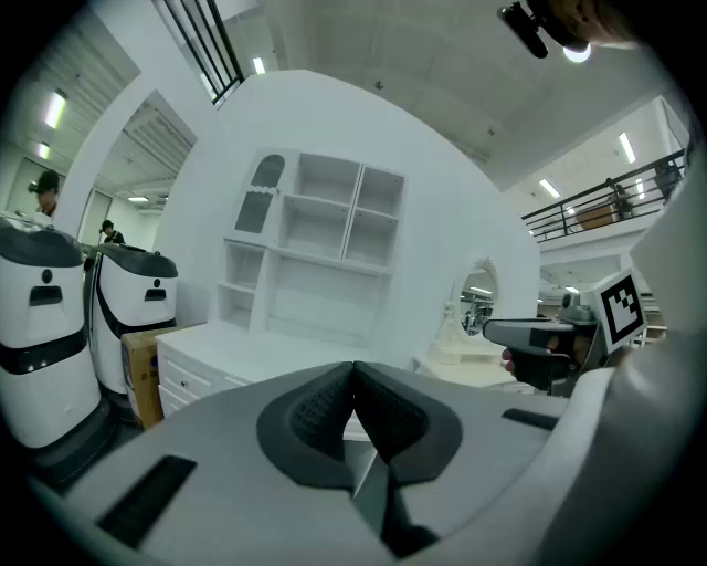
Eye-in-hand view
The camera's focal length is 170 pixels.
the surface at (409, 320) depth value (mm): 1180
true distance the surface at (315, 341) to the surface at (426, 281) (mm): 915
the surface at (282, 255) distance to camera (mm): 1052
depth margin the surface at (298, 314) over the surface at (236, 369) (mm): 597
